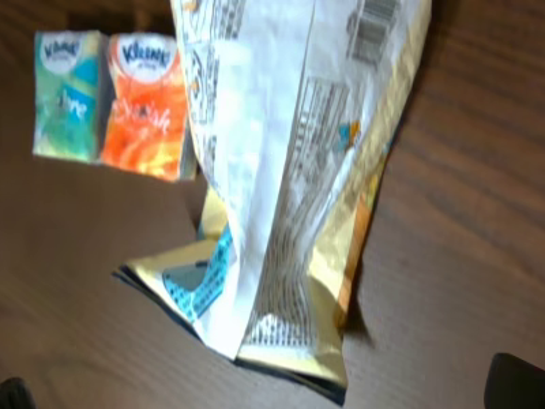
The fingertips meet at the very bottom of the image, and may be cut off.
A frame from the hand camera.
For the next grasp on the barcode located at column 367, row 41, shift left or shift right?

It's right for the barcode located at column 367, row 41.

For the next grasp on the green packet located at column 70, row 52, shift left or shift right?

It's left for the green packet located at column 70, row 52.

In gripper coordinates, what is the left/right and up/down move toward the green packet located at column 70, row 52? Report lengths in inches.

You'd move 4.0 inches left and 2.6 inches up.

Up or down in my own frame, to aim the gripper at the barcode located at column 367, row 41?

Move the gripper up.

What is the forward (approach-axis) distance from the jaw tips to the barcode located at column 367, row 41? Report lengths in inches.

It's 4.6 inches.

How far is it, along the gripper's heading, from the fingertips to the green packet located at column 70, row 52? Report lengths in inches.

About 7.8 inches along the axis.

